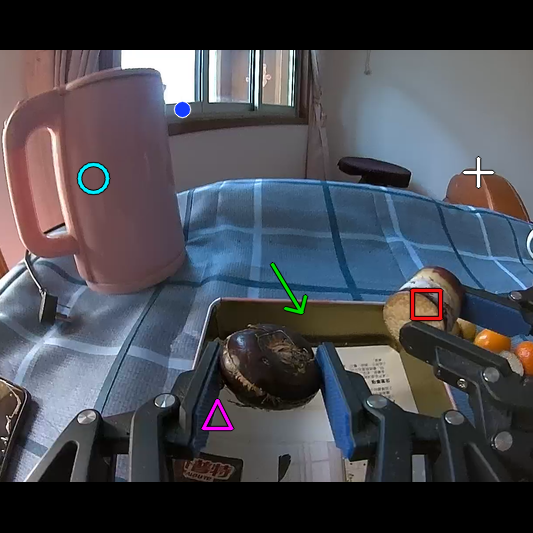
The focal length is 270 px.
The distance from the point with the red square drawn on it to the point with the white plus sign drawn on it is 165.8 centimetres.
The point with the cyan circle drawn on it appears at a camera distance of 19.9 centimetres.
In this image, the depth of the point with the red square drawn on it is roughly 9.9 centimetres.
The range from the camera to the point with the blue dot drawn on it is 110.8 centimetres.
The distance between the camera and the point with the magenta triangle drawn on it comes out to 14.7 centimetres.
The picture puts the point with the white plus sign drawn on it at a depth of 113.6 centimetres.
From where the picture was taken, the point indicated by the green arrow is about 18.9 centimetres away.
